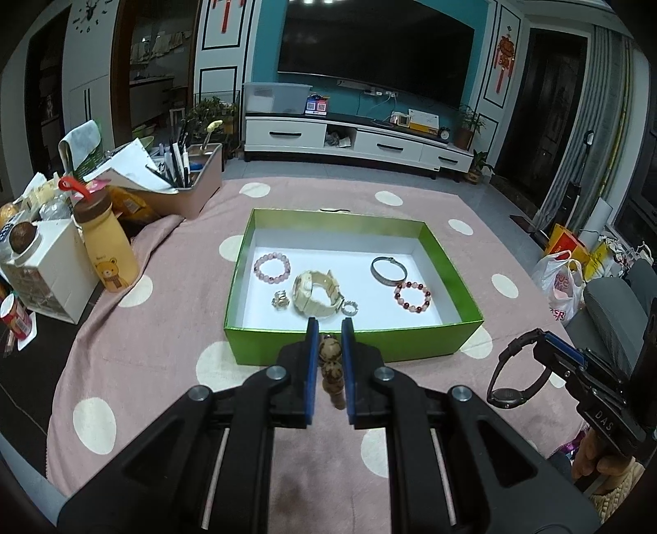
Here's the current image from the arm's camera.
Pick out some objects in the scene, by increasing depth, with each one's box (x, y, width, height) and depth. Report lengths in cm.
1. green box: [224, 209, 259, 157]; 20.4 cm
2. cream wristwatch: [292, 270, 66, 47]; 29.5 cm
3. silver ring: [271, 290, 19, 20]; 30.5 cm
4. white box: [409, 109, 30, 26]; 196.9 cm

